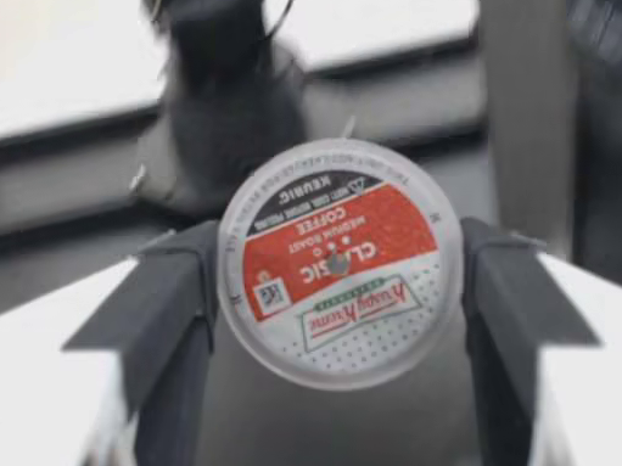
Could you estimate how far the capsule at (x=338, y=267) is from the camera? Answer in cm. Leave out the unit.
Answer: 12.1
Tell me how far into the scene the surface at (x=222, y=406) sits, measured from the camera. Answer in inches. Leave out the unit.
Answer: 19.9
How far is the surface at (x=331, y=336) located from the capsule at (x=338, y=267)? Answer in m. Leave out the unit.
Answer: 0.011
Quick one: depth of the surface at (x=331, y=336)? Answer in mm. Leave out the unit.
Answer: 121
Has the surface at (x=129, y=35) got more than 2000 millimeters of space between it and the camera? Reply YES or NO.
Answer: NO
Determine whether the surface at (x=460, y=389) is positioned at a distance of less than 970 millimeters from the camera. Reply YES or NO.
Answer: YES
